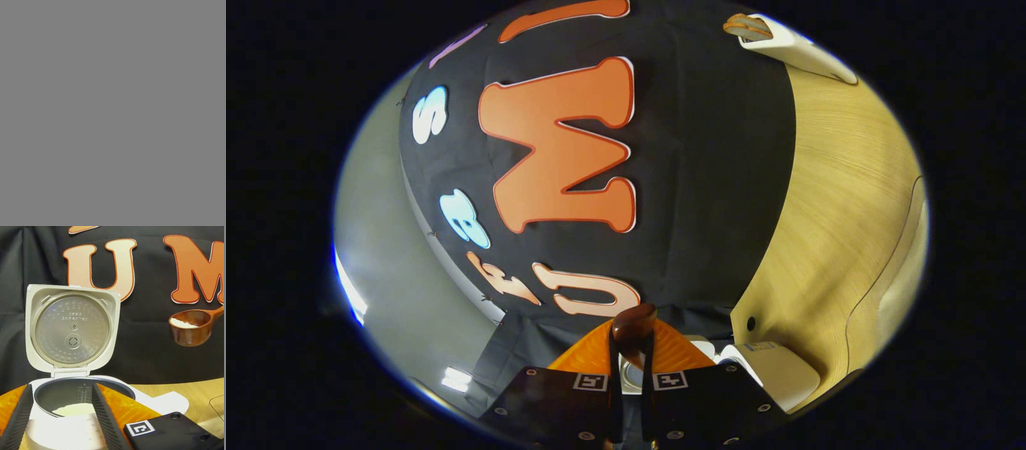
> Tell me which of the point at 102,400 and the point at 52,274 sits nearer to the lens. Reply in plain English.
The point at 102,400 is nearer.
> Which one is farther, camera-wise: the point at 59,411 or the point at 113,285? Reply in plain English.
The point at 113,285 is farther.
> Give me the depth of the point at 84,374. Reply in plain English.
About 16.1 inches from the camera.
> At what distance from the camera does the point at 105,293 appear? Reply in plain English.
Roughly 14.4 inches from the viewpoint.
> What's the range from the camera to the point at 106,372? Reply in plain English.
The point at 106,372 sits about 26.6 inches away.
